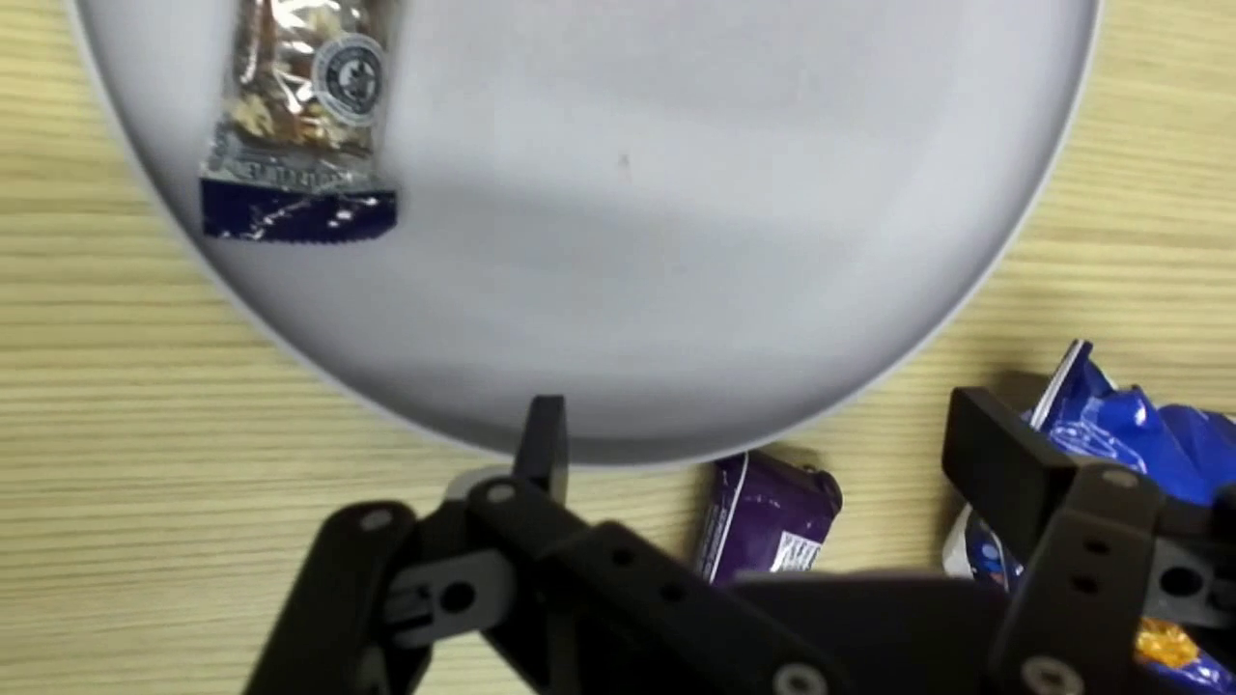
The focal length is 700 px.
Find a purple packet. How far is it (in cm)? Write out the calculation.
Position in the image: (768, 520)
Endpoints: (708, 512), (826, 533)
Size in the image = sqrt((826 - 708)^2 + (533 - 512)^2) = 120 px
True size: about 3.9 cm
Distance = focal length * true size / size in the image = 700 * 3.9 / 120 = 22.8 cm
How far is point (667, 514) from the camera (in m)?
0.24
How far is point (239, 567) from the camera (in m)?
0.22
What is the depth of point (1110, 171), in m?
0.24
